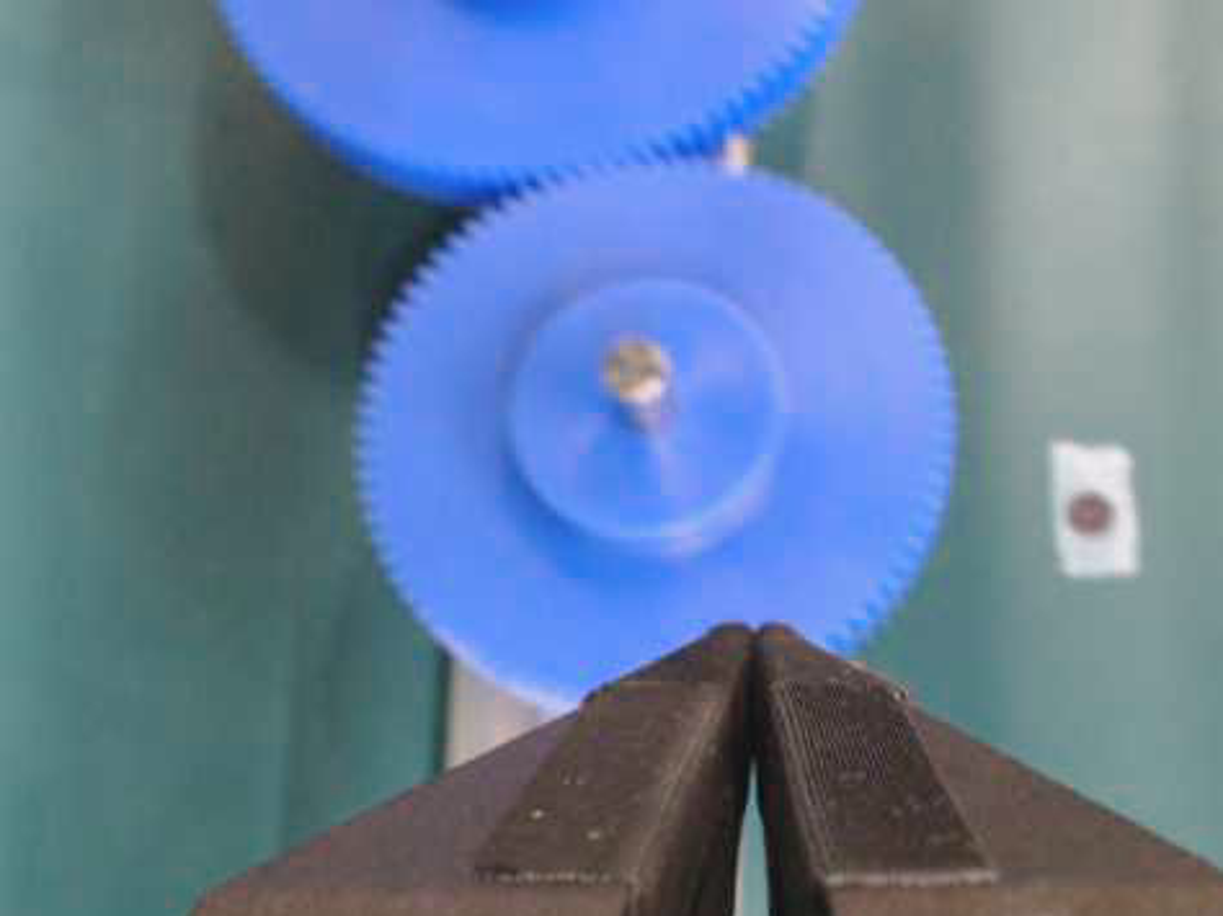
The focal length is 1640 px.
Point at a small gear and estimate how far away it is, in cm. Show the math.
Location: (661, 419)
Edge pixels: (358, 480), (947, 371)
Apparent size = sqrt((947 - 358)**2 + (480 - 371)**2) = 599 px
Real size ~ 12.4 cm
Depth = focal length * real size / apparent size = 1640 * 12.4 / 599 = 33.9 cm
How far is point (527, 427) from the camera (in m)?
0.328
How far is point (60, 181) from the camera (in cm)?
42.6
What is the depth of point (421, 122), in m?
0.362
